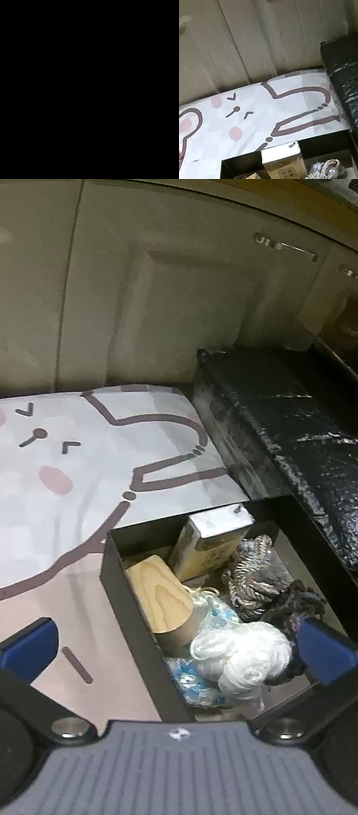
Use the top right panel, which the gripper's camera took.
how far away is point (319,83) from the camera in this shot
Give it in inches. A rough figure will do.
20 in
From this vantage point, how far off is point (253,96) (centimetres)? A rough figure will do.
54 cm
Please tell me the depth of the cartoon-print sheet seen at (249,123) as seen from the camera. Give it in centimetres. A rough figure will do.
47 cm
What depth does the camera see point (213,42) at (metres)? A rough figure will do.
0.51 m
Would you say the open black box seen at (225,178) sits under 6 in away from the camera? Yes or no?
No
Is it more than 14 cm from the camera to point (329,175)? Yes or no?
Yes
